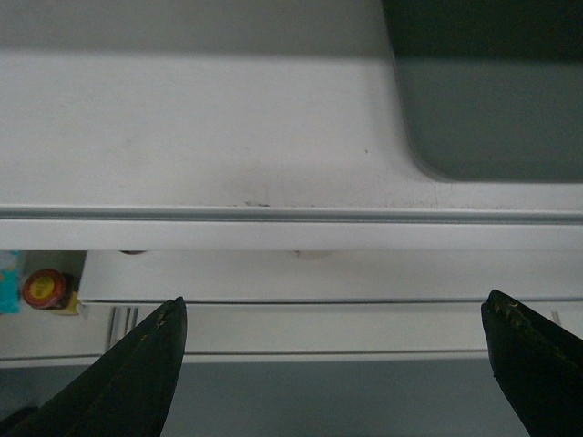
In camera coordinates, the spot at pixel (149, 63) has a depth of 0.268 m.
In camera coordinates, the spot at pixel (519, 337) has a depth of 0.083 m.
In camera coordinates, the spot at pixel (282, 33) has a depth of 0.283 m.
